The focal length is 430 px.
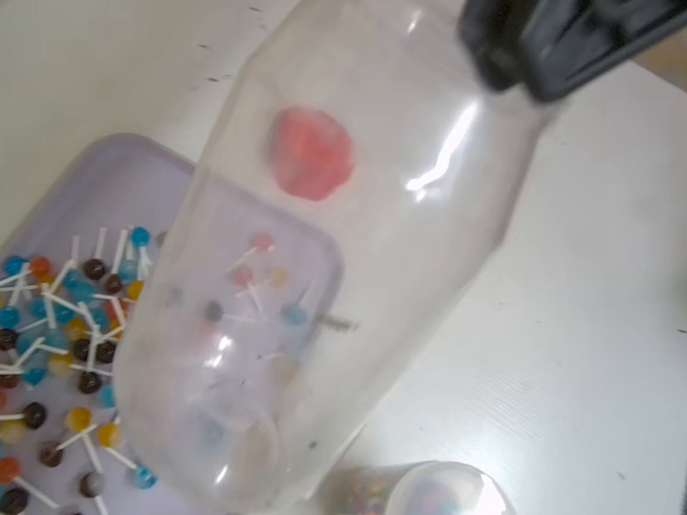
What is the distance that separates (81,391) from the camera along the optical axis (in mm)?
257

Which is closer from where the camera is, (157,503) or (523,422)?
(157,503)

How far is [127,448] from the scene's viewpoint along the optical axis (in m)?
0.253

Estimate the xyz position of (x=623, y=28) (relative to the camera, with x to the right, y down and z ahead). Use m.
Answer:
(0.053, -0.040, 0.094)

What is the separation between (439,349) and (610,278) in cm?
18.2

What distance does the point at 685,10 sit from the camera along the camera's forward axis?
0.096 metres

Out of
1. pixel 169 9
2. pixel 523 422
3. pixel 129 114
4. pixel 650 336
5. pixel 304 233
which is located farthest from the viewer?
pixel 169 9

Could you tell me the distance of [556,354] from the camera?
1.196 feet

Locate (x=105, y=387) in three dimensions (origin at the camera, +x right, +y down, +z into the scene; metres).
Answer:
(-0.157, 0.080, 0.263)

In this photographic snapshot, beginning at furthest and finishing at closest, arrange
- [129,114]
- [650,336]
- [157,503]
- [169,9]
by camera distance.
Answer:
[169,9] → [650,336] → [129,114] → [157,503]

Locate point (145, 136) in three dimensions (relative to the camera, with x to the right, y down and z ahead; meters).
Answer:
(-0.162, -0.092, 0.347)

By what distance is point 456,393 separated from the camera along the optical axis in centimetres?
32.9

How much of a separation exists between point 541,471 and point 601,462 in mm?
51

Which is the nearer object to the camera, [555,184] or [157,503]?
[157,503]

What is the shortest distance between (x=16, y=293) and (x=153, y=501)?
0.531 ft

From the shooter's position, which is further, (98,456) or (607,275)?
(607,275)

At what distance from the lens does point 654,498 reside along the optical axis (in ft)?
1.090

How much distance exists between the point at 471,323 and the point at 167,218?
0.252m

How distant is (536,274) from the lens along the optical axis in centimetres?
39.4

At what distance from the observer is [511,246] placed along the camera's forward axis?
40.2 cm

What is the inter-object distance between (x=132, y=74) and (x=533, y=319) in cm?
39.7

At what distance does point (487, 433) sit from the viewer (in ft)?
1.054

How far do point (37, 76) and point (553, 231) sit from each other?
47.0cm
